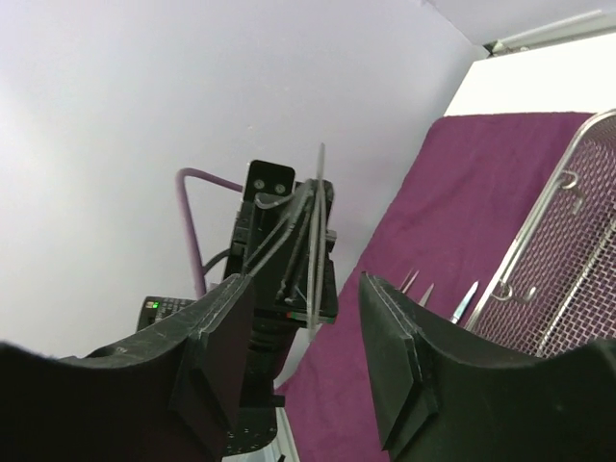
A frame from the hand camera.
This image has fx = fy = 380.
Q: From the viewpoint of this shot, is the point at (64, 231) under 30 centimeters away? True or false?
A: false
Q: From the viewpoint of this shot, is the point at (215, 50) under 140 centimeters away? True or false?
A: true
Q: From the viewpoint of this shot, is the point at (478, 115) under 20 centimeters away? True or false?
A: false
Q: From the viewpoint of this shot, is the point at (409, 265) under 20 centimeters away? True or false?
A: false
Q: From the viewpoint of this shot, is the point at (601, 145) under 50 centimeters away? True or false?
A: true
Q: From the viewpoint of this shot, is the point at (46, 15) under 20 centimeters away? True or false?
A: false
